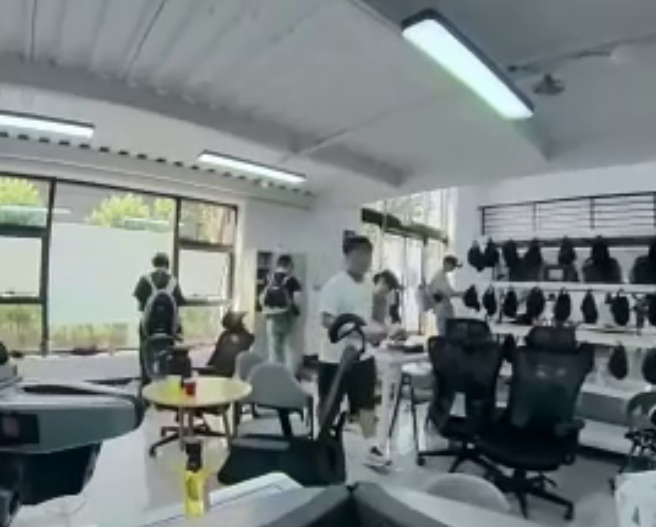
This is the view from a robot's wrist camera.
How do the spot at x=517, y=498 and the spot at x=534, y=148 compare, which is closer to the camera?
(a) the spot at x=534, y=148
(b) the spot at x=517, y=498
-> b
Please tell me the depth of the spot at x=192, y=136 as seen from the camera.
(a) 3.83 m
(b) 2.02 m
-> a
For the log: distance between the spot at x=145, y=498 and the spot at x=534, y=148?
(a) 5.89 m
(b) 4.18 m
-> b
